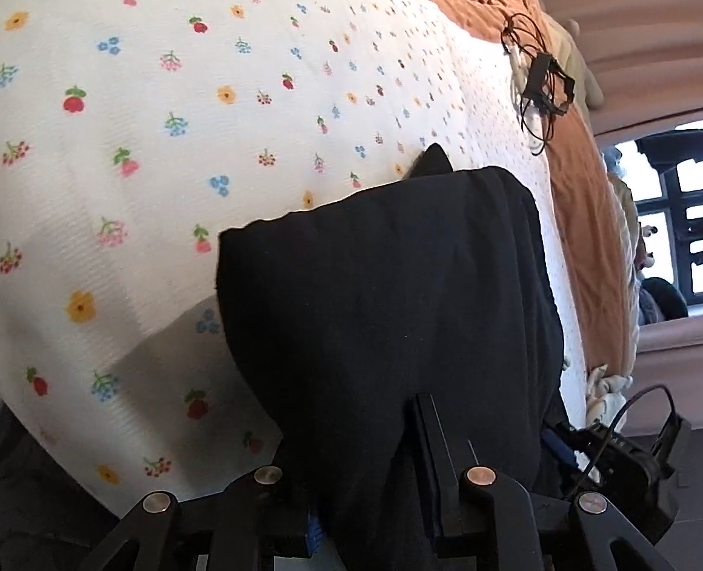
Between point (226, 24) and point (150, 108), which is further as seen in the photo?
point (226, 24)

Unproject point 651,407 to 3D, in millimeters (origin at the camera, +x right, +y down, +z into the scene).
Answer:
(1614, 638, 1450)

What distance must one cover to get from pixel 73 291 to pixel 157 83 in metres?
0.07

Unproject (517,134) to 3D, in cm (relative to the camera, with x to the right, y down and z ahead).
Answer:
(31.4, -29.6, 62.9)

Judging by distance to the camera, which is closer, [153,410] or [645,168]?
[153,410]

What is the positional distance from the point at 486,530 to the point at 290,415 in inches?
2.11

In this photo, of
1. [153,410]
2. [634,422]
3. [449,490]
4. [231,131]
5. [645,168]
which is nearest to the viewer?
[449,490]

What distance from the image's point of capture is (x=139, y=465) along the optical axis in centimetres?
8.8

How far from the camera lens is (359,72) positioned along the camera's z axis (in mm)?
185

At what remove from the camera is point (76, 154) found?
7.5 cm

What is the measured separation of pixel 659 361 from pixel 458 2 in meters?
1.80

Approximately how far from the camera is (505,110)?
1.911ft

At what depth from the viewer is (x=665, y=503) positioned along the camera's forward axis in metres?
0.16

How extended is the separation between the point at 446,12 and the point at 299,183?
505 mm

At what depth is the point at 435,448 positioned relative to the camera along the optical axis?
0.09m

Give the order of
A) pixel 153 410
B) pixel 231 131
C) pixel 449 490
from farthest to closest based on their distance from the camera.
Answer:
pixel 231 131, pixel 153 410, pixel 449 490

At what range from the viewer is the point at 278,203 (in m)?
0.14

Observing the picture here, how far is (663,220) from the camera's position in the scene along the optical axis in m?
1.85

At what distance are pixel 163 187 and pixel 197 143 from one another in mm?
19

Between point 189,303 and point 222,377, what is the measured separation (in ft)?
0.09

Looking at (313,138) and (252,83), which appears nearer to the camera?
(252,83)

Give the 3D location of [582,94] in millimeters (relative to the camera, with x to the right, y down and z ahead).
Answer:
(775, -673, 982)

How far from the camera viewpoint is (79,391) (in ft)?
0.26
